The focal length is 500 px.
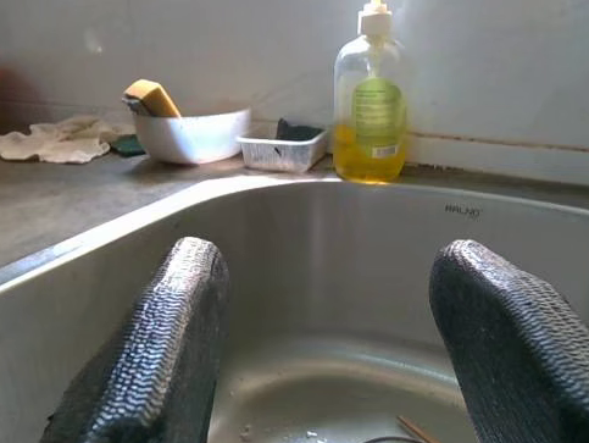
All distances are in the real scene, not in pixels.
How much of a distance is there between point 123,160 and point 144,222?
21.0cm

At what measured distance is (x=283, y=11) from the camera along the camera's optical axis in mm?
513

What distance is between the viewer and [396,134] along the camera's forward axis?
1.455 ft

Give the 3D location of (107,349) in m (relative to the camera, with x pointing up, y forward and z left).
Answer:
(-0.017, 0.064, 0.024)

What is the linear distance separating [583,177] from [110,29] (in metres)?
0.583

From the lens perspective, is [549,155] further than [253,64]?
No

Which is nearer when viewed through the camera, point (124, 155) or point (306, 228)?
point (306, 228)

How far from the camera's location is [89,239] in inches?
13.54

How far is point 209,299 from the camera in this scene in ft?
0.273

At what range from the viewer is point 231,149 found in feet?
1.689

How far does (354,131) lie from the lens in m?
0.444

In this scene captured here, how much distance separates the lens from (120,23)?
25.02 inches

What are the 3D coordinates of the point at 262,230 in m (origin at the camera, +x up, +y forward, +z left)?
(-0.008, 0.457, 0.029)

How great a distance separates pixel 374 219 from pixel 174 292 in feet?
1.318

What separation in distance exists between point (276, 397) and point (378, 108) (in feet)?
0.926

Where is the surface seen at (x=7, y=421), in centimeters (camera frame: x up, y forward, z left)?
(-11.5, 28.3, 16.6)

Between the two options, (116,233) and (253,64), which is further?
(253,64)

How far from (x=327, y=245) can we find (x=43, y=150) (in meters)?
0.366

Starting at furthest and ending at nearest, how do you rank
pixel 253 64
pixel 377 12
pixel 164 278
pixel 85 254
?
pixel 253 64
pixel 377 12
pixel 85 254
pixel 164 278

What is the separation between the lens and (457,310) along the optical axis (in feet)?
0.297

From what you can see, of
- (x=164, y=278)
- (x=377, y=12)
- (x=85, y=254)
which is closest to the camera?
(x=164, y=278)

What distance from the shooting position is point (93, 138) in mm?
638

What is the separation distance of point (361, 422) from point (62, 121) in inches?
22.39
